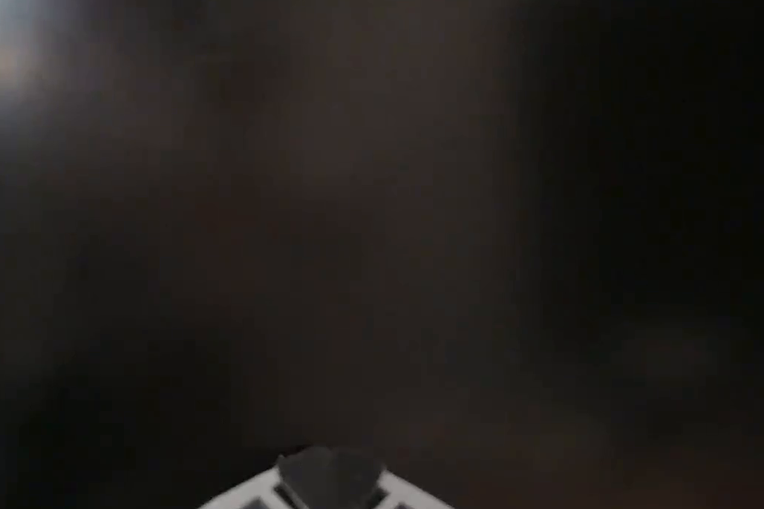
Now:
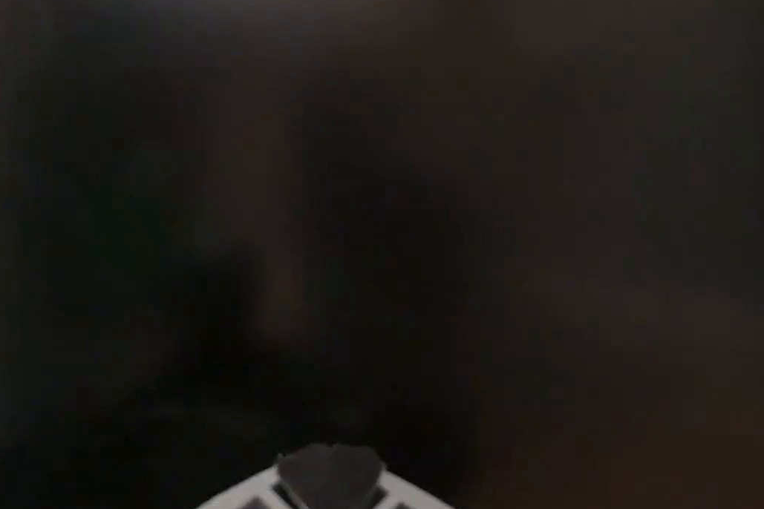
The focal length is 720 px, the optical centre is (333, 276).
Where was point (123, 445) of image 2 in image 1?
out of view
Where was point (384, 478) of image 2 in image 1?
on the gripper
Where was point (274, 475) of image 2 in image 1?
on the gripper
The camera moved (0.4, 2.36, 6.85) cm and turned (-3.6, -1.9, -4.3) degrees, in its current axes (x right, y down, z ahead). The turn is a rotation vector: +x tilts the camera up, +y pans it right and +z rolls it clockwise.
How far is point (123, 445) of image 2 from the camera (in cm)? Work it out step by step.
Match in image 1: out of view, so can't triangulate
Depth ~ 13.2 cm
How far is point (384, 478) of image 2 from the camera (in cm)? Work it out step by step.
Match in image 1: it moves with the camera, so can't triangulate
Depth ~ 11.3 cm
